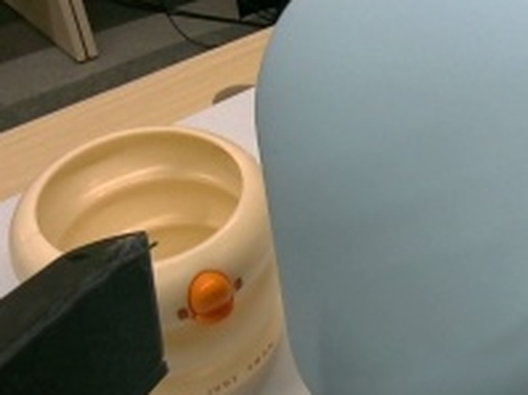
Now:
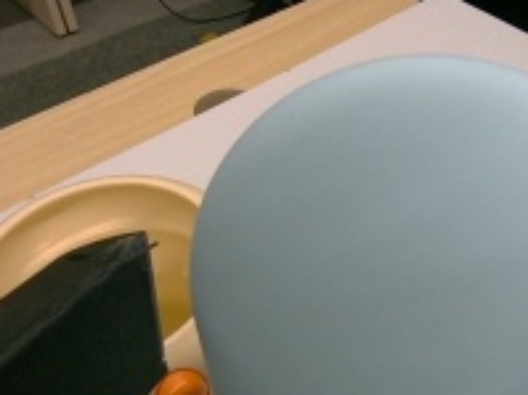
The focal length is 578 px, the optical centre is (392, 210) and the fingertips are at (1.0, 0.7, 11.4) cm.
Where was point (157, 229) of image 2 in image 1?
[187, 179]
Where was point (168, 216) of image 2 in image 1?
[198, 165]
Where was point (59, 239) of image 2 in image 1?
[102, 184]
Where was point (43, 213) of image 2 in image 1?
[90, 157]
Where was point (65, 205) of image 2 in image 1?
[106, 153]
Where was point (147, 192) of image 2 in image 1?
[180, 142]
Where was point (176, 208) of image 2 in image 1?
[206, 157]
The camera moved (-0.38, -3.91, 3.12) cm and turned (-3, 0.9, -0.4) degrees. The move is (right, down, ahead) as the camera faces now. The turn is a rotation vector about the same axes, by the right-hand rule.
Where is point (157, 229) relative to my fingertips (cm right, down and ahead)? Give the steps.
Same point in image 1: (187, 179)
Lens distortion: small
Corrected for the turn = (187, 179) rotated by (3, -0.9, 0.4) degrees = (176, 147)
Disparity in y = 147 - 229 = -82 px
Pixels from centre = 147 - 210 = -63 px
Depth = (focal length * move down - pixels from centre * move ahead) / disparity = (578 * (-3.91) - (-63) * 3.12) / (-82) = (-2259.98 - (-196.56)) / (-82) = -2063.42 / (-82) = 25.2 cm
Right of the camera = (x - centre x) * depth / focal length = (157 - 392) * 25.2 / 578 = -10.2 cm
Down from the camera = (y - centre y) * depth / focal length = (229 - 210) * 25.2 / 578 = 0.8 cm
Offset = (right, down, depth) - fingertips = (-10.2, 0.8, 25.2) - (1.0, 0.7, 11.4) = (-11.2, 0.1, 13.8) cm
Would the fingertips close on that exact spot? no
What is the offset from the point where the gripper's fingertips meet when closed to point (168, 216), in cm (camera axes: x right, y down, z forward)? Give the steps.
Same point in image 1: (198, 165)
Lens distortion: small
Corrected for the turn = (198, 165) rotated by (3, -0.9, 0.4) degrees = (187, 133)
Disparity in y = 133 - 216 = -83 px
Pixels from centre = 133 - 210 = -77 px
Depth = (focal length * move down - pixels from centre * move ahead) / disparity = (578 * (-3.91) - (-77) * 3.12) / (-83) = (-2259.98 - (-240.24)) / (-83) = -2019.74 / (-83) = 24.3 cm
Right of the camera = (x - centre x) * depth / focal length = (168 - 392) * 24.3 / 578 = -9.4 cm
Down from the camera = (y - centre y) * depth / focal length = (216 - 210) * 24.3 / 578 = 0.3 cm
Offset = (right, down, depth) - fingertips = (-9.4, 0.3, 24.3) - (1.0, 0.7, 11.4) = (-10.4, -0.4, 12.9) cm
Would the fingertips close on that exact spot? no
